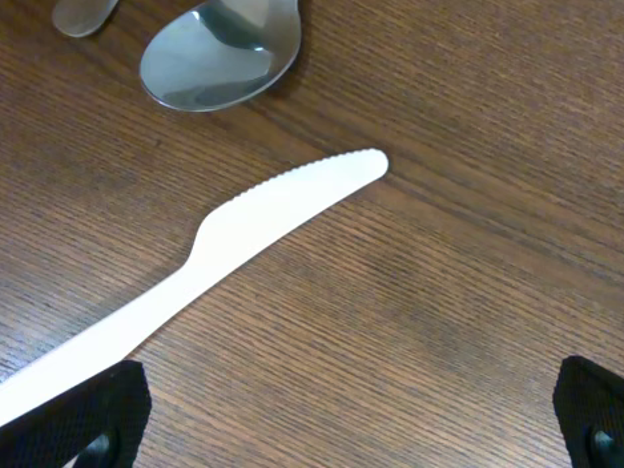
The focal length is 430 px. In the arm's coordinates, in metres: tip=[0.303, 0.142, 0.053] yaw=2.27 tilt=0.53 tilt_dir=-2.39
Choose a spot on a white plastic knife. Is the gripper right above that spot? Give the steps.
White plastic knife: pixel (261, 216)
Going straight down, the gripper lands at: (357, 333)
Offset right in the image ≈ -0.036 m
Offset up in the image ≈ 0.044 m
Image right, in the arm's axes = (cos(yaw), sin(yaw)) = (cos(2.27), sin(2.27)) = (-0.644, 0.765)
Image up, in the arm's axes = (-sin(yaw), cos(yaw)) = (-0.765, -0.644)
Move = offset right × image right + offset up × image up = -0.036 × (-0.644, 0.765) + 0.044 × (-0.765, -0.644) = (-0.010, -0.056) m
Target = tip + move = (0.303, 0.142) + (-0.010, -0.056) = (0.293, 0.086) m
Length of the move = √((-0.010)² + (-0.056)²) = 0.057 m
Lined up (within 0.02 m)? 0.057 ≥ 0.02, so no
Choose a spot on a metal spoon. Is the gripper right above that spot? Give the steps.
Metal spoon: pixel (218, 55)
Going straight down, the gripper lands at: (357, 333)
Offset right in the image ≈ -0.050 m
Offset up in the image ≈ 0.098 m
Image right, in the arm's axes = (cos(yaw), sin(yaw)) = (cos(2.27), sin(2.27)) = (-0.644, 0.765)
Image up, in the arm's axes = (-sin(yaw), cos(yaw)) = (-0.765, -0.644)
Move = offset right × image right + offset up × image up = -0.050 × (-0.644, 0.765) + 0.098 × (-0.765, -0.644) = (-0.043, -0.101) m
Target = tip + move = (0.303, 0.142) + (-0.043, -0.101) = (0.260, 0.041) m
Length of the move = √((-0.043)² + (-0.101)²) = 0.110 m
Lined up (within 0.02 m)? 0.110 ≥ 0.02, so no
